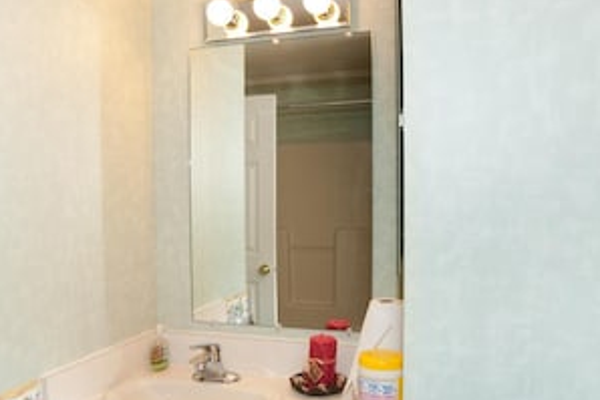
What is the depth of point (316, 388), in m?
1.517
